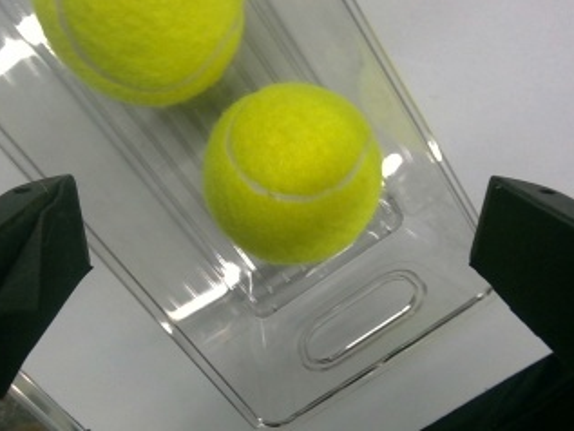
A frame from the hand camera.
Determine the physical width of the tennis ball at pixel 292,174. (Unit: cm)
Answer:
Just about 5.7 centimetres.
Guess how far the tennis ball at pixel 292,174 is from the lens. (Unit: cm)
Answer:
Looks like 11.4 centimetres.
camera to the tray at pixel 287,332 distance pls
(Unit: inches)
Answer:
Roughly 8.2 inches.
